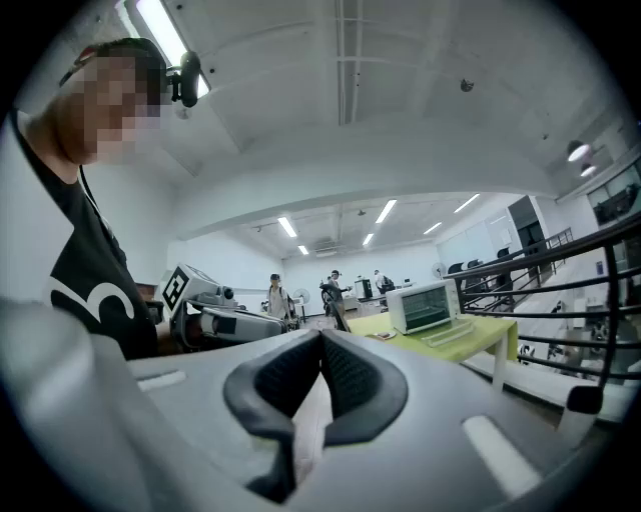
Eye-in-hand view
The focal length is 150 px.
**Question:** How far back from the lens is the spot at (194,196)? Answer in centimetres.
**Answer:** around 185.1 cm

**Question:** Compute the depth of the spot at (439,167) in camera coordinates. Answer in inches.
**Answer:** around 64.9 in

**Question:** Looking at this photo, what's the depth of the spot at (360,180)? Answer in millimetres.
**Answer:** around 1689 mm

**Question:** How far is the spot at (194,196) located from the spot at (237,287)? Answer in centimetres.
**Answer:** around 228.0 cm

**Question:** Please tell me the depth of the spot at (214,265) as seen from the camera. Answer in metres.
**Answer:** around 2.643 m

